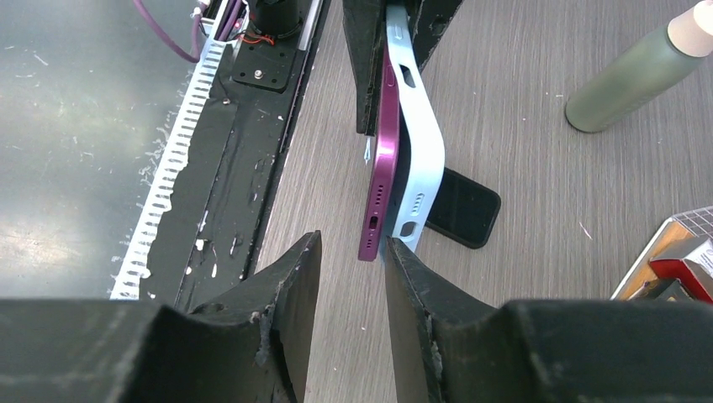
pixel column 145, row 143 camera depth	42.3 cm.
3D dist pixel column 60, row 20 to pixel column 509, row 155	59.7 cm.
pixel column 509, row 155 depth	46.0 cm.
pixel column 309, row 25 z-depth	49.1 cm.
farther from lens, pixel column 60, row 20 or pixel column 425, row 128	Pixel column 60, row 20.
pixel column 636, row 253 observed depth	43.7 cm.
sensor-to-pixel column 34, row 139 distance	41.4 cm.
distance between pixel column 425, row 128 and pixel column 309, row 25	42.6 cm.
